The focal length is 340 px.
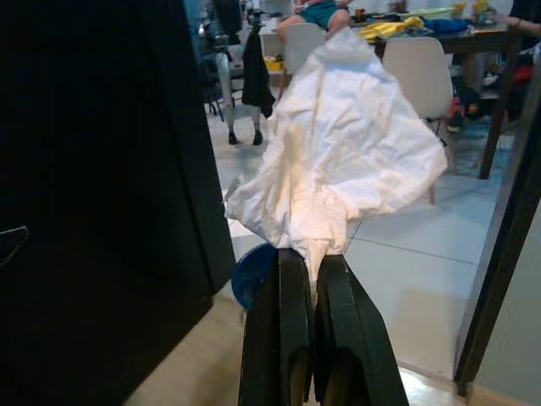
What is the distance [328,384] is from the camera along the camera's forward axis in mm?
70

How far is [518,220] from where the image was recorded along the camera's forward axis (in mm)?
556

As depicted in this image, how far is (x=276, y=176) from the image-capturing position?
11.3cm

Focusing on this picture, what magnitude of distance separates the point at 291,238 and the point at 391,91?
6.9cm

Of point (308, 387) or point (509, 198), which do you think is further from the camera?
point (509, 198)

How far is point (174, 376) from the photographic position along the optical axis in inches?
37.89

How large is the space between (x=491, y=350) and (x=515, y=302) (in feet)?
0.494

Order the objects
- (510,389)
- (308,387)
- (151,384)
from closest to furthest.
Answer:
(308,387) < (510,389) < (151,384)

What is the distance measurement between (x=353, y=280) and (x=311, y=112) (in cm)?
6.6

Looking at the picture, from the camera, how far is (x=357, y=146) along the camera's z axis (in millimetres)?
119

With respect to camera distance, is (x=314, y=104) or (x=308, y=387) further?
(x=314, y=104)

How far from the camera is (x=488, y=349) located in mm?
723

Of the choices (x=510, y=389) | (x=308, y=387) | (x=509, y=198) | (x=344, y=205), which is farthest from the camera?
(x=510, y=389)

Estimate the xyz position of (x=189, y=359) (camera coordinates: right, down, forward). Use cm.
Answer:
(-23.8, 47.0, 100.6)

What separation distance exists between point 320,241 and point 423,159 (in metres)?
0.054

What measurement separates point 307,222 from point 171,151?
2.813 feet

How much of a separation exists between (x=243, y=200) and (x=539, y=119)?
0.538 metres

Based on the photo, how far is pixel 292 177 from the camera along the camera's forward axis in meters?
0.117

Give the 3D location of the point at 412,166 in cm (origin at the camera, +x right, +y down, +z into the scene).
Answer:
(4.9, -1.2, 11.9)

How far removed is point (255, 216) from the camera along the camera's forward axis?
0.111 m

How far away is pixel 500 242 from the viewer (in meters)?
0.604

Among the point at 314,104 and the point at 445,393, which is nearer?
the point at 314,104

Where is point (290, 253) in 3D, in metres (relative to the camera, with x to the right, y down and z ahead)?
(0.005, 0.014, 0.089)
